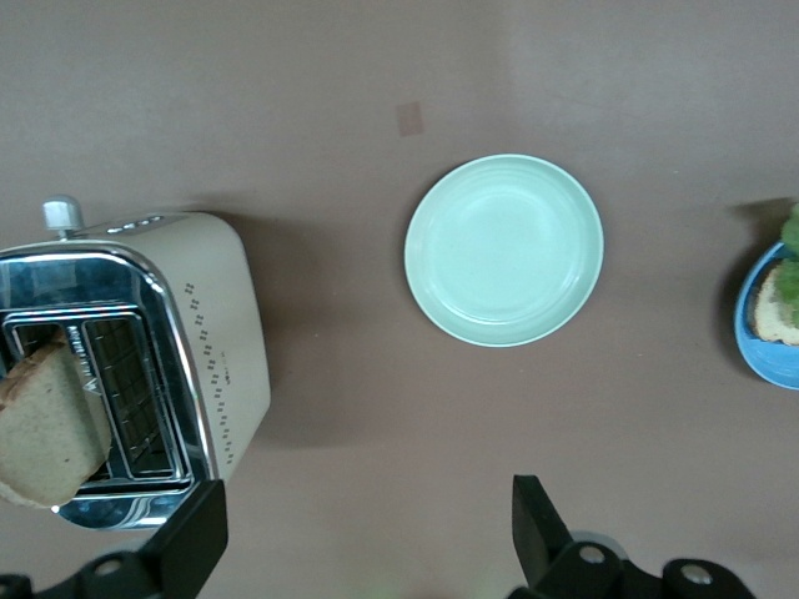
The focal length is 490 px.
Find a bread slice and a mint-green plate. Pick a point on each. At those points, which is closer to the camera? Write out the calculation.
Bread slice: at (54, 424), depth ≈ 36.1 cm
Mint-green plate: at (503, 242), depth ≈ 50.1 cm
Depths: 36.1 < 50.1
Answer: bread slice
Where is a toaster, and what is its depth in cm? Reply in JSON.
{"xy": [147, 293], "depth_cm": 34.1}
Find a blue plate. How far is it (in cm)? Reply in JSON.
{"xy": [772, 358], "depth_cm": 53.6}
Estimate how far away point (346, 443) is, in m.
0.592
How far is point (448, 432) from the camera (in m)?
0.584
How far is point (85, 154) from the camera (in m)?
0.484
